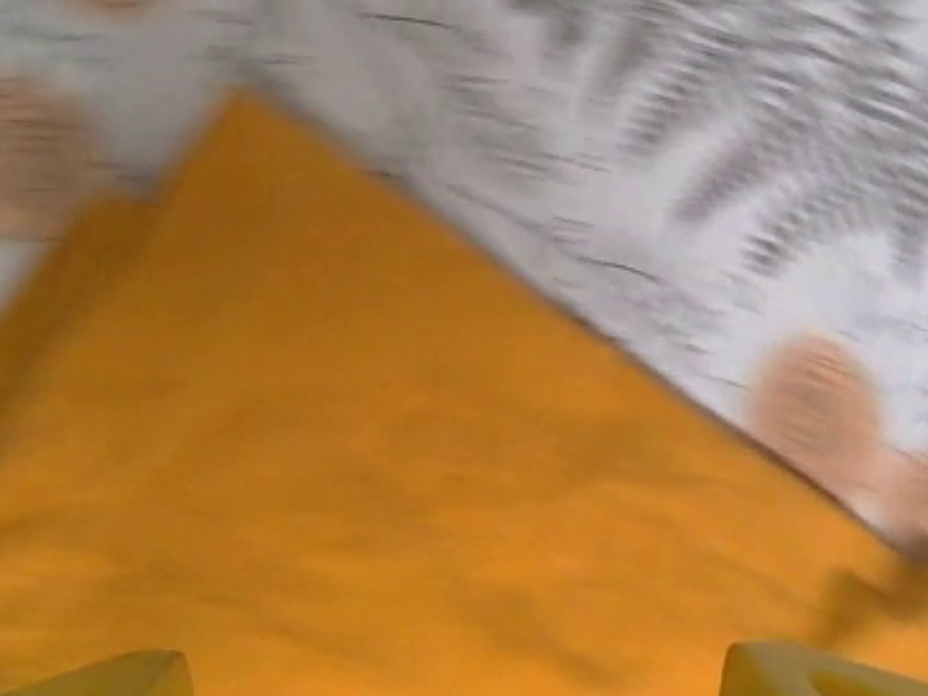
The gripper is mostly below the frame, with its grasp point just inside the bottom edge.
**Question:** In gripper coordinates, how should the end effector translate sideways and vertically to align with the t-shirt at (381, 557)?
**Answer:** 1.2cm left, then 3.9cm down

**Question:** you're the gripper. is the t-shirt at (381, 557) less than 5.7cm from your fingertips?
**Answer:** no

